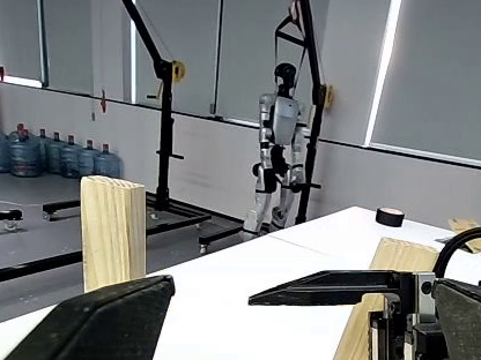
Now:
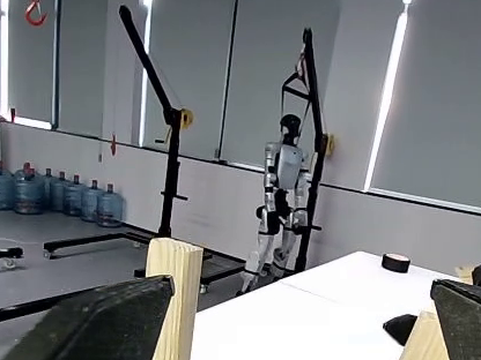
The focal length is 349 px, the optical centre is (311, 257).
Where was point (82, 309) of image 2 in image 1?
on the gripper
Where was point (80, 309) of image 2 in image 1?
on the gripper
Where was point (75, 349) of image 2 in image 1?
on the gripper
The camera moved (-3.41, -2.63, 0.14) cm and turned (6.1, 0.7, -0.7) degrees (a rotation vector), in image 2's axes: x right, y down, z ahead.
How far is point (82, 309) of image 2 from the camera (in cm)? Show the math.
Match in image 1: it moves with the camera, so can't triangulate
Depth ≈ 6.5 cm
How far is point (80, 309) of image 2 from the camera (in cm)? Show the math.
Match in image 1: it moves with the camera, so can't triangulate
Depth ≈ 6.5 cm
